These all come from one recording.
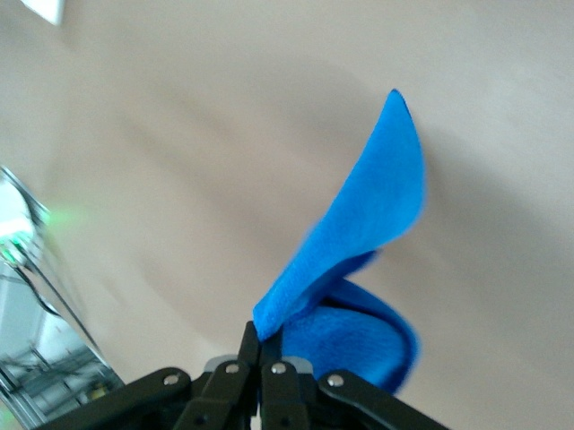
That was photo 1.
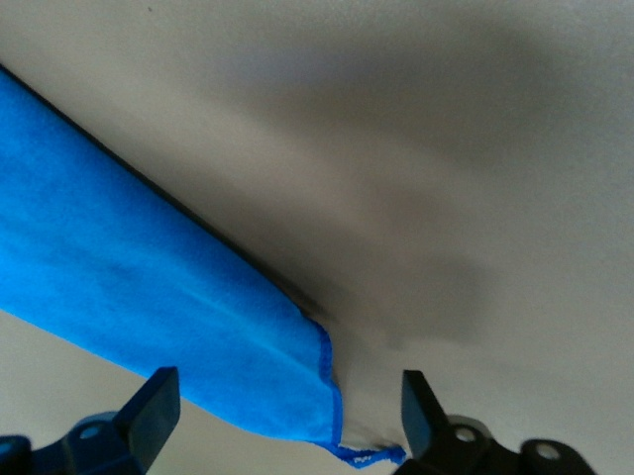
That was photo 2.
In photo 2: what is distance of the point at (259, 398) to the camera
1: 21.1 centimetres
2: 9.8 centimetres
1: 21.1 centimetres
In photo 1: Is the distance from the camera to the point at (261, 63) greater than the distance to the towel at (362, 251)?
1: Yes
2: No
1: Yes
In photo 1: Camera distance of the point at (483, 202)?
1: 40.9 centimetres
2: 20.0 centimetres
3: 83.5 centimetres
1: 40.9 centimetres
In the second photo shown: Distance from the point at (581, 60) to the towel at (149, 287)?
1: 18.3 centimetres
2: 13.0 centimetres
1: 18.3 centimetres
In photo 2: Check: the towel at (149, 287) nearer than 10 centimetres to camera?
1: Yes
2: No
2: No
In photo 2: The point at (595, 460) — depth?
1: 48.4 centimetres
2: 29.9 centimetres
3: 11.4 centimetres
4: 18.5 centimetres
4: 18.5 centimetres
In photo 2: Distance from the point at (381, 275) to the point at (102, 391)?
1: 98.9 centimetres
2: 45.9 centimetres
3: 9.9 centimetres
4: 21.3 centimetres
4: 21.3 centimetres
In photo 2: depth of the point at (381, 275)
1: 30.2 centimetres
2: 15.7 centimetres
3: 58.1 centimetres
2: 15.7 centimetres
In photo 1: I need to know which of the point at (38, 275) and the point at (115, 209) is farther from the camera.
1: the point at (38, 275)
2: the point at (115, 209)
1: the point at (38, 275)
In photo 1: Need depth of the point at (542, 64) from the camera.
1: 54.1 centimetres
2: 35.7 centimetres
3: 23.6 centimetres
2: 35.7 centimetres
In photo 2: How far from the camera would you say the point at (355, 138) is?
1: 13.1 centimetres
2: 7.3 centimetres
1: 13.1 centimetres
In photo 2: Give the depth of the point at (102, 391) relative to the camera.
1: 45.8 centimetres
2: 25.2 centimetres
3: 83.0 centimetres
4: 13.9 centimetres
2: 25.2 centimetres
